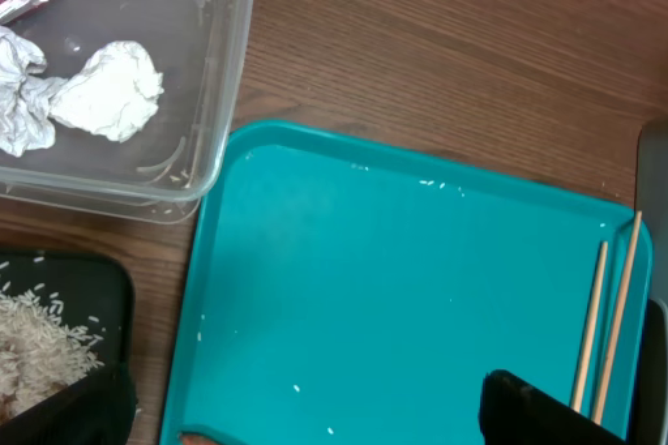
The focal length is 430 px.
Prompt: Which way along the image's horizontal axis does the carrot at (196, 444) need to go to meet the teal tray at (393, 266)? Reply with left or right.
Response: Right.

Prompt: fingertips short of the carrot at (196, 444) after moving the gripper 6 cm forward? Answer yes or no.
Response: Yes.

Prompt: Should the gripper move up or down in the image if it needs to get closer to the carrot at (196, 444)?
Response: Down.

